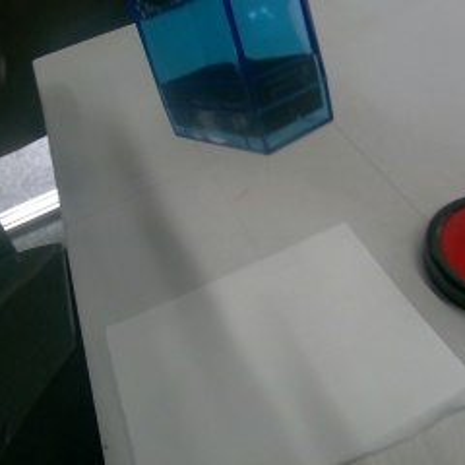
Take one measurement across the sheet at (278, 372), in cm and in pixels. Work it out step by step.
True size ≈ 14.6 cm
Edge pixels: (131, 438), (416, 312)
Apparent size = √((416 - 131)² + (438 - 312)²) = 312 px
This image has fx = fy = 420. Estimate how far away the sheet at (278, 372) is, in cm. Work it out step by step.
Depth = focal length · true size / apparent size = 420 · 14.6 / 312 = 19.7 cm
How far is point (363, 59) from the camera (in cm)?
33.4
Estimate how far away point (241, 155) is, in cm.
29.2
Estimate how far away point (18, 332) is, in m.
0.065
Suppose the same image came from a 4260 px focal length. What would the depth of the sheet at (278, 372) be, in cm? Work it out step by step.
Depth = focal length · true size / apparent size = 4260 · 14.6 / 312 = 199.3 cm
